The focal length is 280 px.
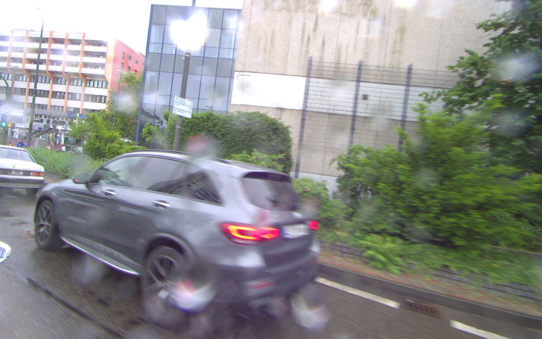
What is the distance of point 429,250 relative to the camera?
5.38 m

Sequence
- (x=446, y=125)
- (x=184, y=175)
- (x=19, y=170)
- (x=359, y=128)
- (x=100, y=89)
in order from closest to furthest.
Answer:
(x=184, y=175) < (x=446, y=125) < (x=19, y=170) < (x=359, y=128) < (x=100, y=89)

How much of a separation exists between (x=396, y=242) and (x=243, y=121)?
8151 mm

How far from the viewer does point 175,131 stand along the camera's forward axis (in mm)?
14590

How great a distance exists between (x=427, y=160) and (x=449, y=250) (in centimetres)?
173

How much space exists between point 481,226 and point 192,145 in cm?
1214

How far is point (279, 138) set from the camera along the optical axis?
11.9 m

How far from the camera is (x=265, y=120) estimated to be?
11.9 meters

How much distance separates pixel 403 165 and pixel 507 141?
659 centimetres

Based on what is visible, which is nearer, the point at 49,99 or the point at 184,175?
the point at 184,175

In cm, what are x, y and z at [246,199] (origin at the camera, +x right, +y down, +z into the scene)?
(-24, 20, 259)

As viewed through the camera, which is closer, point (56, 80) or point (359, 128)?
point (359, 128)

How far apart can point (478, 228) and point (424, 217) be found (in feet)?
2.85

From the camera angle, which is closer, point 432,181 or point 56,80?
point 432,181

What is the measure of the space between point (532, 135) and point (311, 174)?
839 centimetres

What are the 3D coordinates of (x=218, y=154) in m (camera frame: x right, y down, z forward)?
(-2.61, -1.06, 13.53)

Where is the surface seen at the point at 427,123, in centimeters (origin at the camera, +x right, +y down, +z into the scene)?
(301, -101, 541)

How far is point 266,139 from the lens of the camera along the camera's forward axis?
11.7m

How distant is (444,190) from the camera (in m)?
5.46

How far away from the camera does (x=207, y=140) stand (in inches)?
532

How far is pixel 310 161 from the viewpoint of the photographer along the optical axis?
14054mm

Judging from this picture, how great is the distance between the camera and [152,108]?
33.0 ft

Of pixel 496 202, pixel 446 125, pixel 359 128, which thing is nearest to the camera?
pixel 496 202
